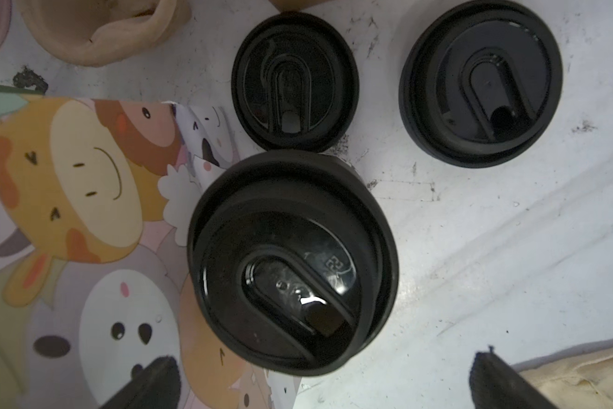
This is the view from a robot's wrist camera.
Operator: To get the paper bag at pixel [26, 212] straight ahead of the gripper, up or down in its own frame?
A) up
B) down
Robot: A)
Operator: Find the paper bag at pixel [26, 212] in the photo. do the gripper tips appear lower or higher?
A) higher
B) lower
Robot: B)
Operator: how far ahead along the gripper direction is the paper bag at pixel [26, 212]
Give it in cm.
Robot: 1.7 cm.
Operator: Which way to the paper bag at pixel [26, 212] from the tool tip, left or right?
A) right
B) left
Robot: B)
